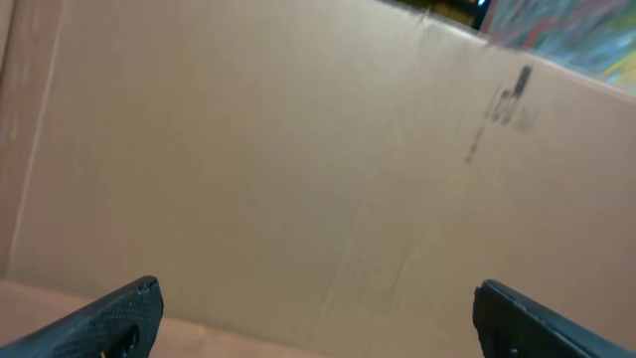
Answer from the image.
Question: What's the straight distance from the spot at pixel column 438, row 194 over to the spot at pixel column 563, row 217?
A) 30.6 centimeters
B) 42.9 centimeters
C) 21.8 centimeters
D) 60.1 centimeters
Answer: A)

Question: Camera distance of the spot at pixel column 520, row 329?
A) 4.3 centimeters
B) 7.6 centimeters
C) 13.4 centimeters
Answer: B)

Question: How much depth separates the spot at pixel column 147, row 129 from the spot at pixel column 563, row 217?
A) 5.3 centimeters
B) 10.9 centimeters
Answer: B)

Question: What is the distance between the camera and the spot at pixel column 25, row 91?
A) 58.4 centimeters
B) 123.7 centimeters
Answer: A)

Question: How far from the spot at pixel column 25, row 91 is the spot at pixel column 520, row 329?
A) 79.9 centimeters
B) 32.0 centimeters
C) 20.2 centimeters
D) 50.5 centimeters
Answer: A)

